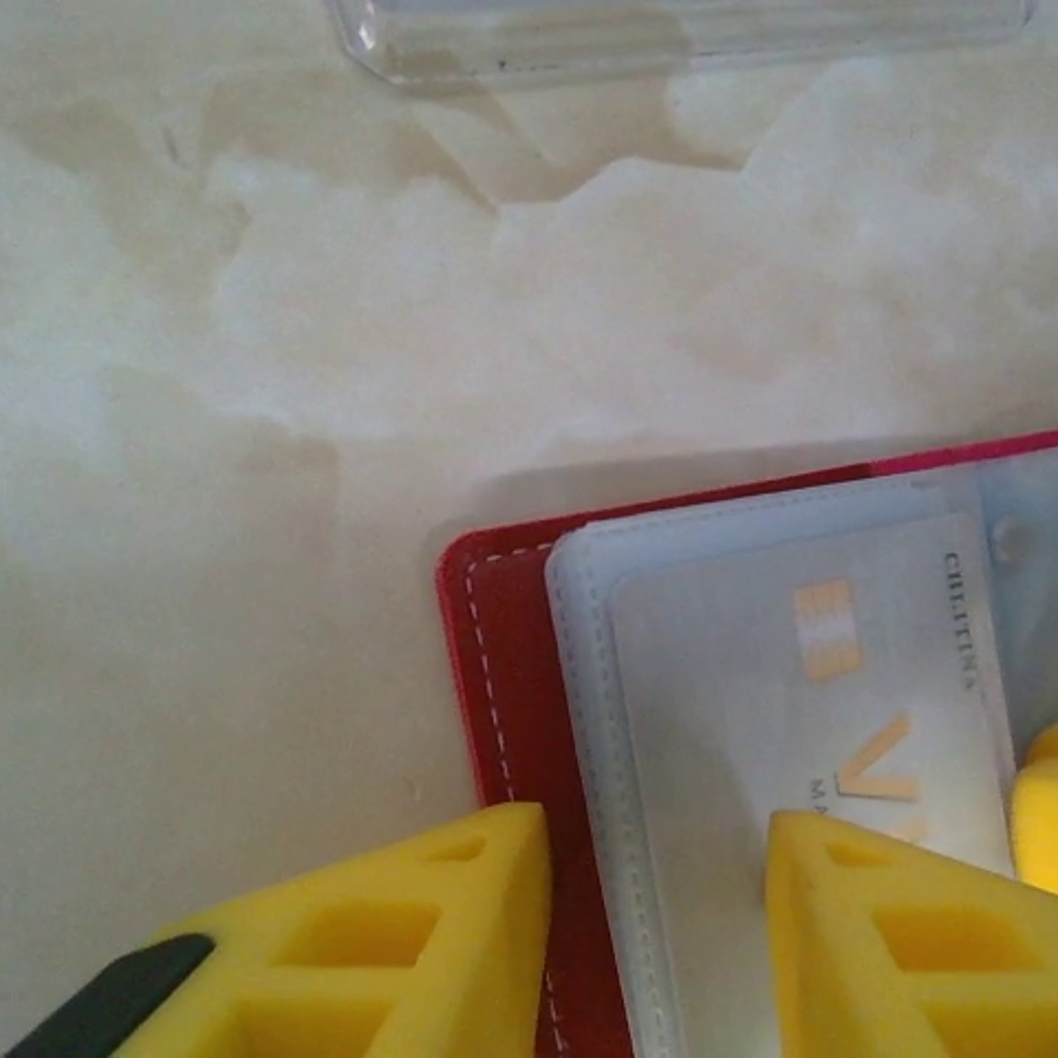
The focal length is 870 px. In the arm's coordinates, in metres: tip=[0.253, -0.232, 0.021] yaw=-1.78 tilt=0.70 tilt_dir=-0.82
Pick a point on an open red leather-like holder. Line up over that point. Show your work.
Open red leather-like holder: pixel (494, 684)
Where the gripper would land: (654, 851)
Offset right in the image ≈ -0.016 m
Offset up in the image ≈ 0.018 m
Image right, in the arm's axes = (cos(yaw), sin(yaw)) = (cos(-1.78), sin(-1.78)) = (-0.208, -0.978)
Image up, in the arm's axes = (-sin(yaw), cos(yaw)) = (0.978, -0.208)
Move = offset right × image right + offset up × image up = -0.016 × (-0.208, -0.978) + 0.018 × (0.978, -0.208) = (0.021, 0.012) m
Goal = tip + move = (0.253, -0.232) + (0.021, 0.012) = (0.274, -0.220) m
Length of the move = √(0.021² + 0.012²) = 0.024 m
Lined up to begin with (within 0.02 m)? 0.024 ≥ 0.02, so no
